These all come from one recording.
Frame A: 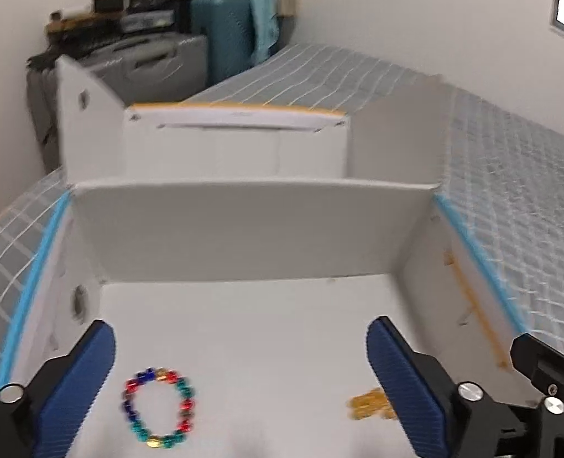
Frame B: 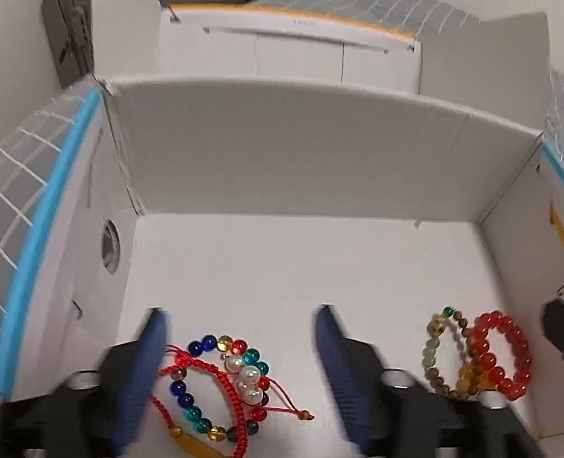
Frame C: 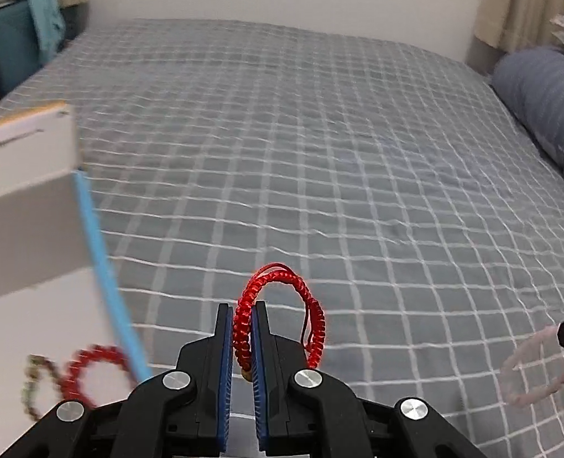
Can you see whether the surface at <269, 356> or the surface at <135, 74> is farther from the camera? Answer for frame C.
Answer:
The surface at <135, 74>
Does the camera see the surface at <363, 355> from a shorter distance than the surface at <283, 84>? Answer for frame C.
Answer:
Yes
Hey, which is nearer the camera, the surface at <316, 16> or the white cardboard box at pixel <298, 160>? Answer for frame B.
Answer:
The white cardboard box at pixel <298, 160>
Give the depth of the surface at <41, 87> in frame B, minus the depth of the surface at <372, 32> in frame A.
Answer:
-490 millimetres
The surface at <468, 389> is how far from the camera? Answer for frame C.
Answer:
273 millimetres
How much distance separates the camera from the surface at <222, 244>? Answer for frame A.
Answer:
306 millimetres
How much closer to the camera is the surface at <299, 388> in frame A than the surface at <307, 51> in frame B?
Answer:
117 millimetres
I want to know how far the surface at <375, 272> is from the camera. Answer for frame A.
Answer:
374 millimetres
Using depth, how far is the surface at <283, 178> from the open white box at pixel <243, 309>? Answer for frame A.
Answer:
132 millimetres
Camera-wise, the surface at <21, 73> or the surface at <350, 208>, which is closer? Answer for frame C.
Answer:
The surface at <350, 208>
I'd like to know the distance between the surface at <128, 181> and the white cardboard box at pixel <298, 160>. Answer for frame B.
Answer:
120 millimetres
